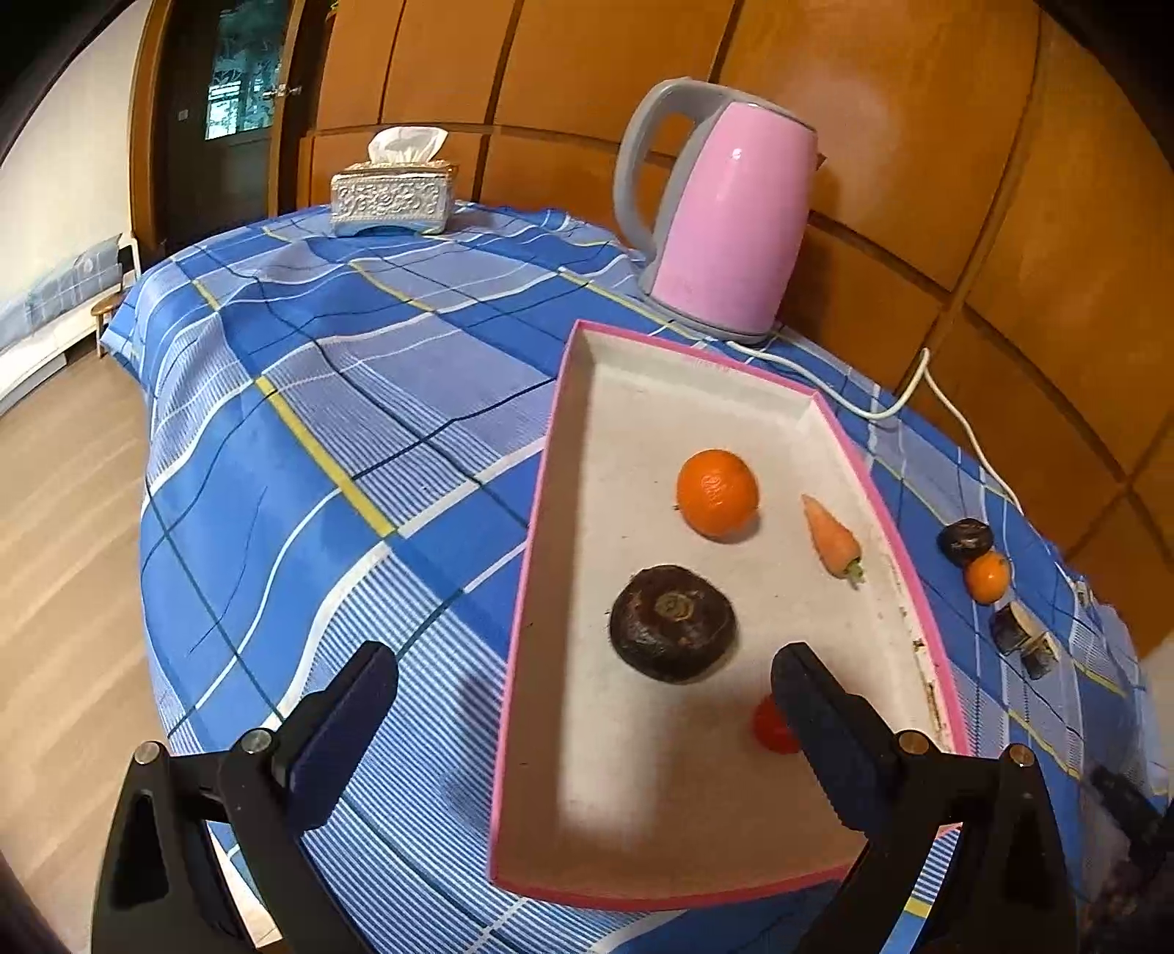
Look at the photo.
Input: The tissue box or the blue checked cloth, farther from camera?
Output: The tissue box.
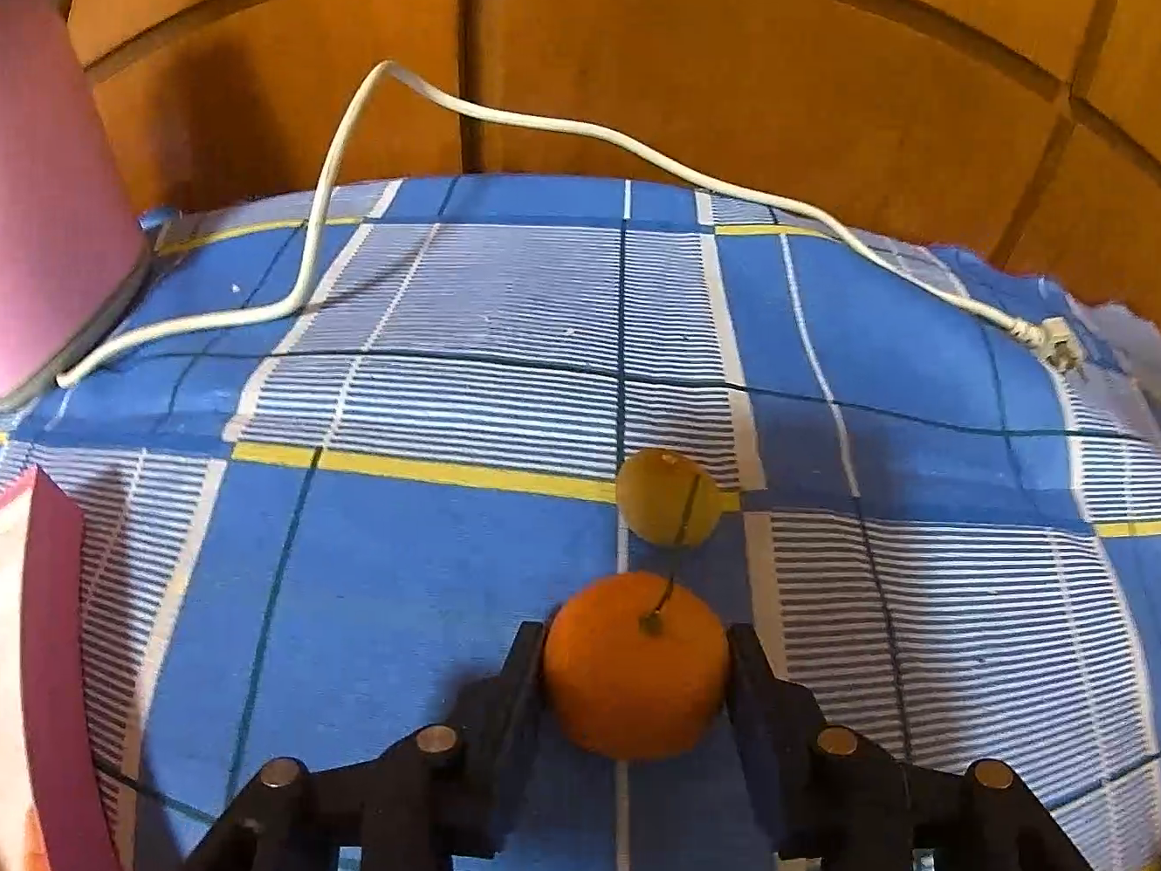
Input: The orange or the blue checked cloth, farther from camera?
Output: The blue checked cloth.
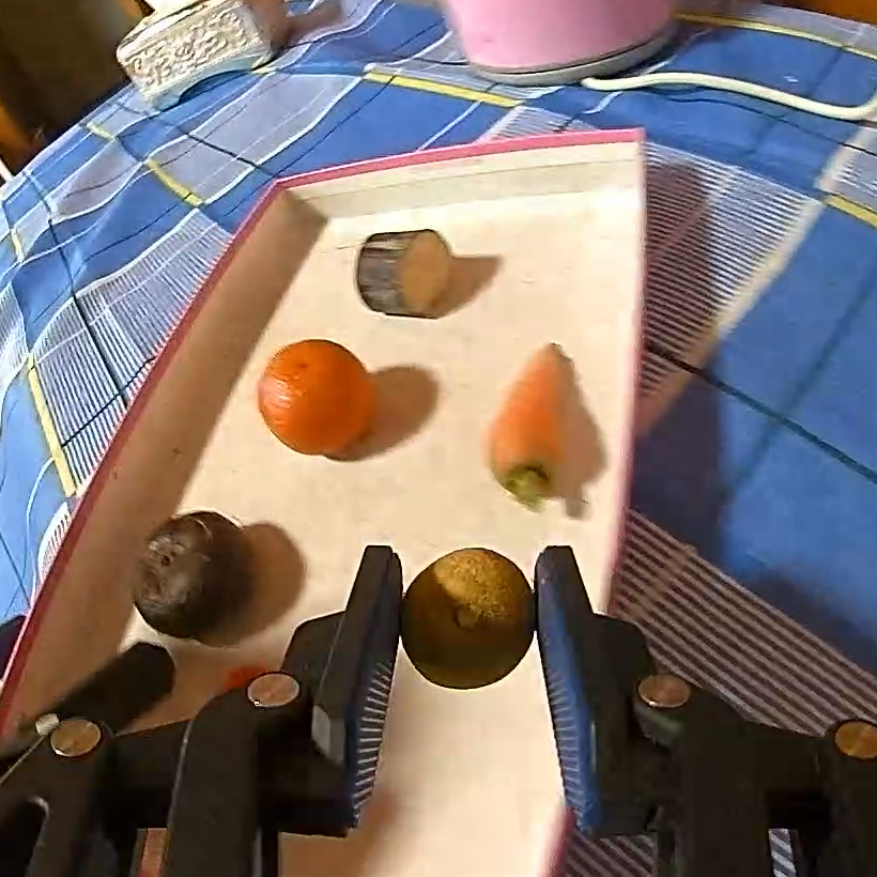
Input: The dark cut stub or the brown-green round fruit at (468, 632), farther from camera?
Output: The dark cut stub.
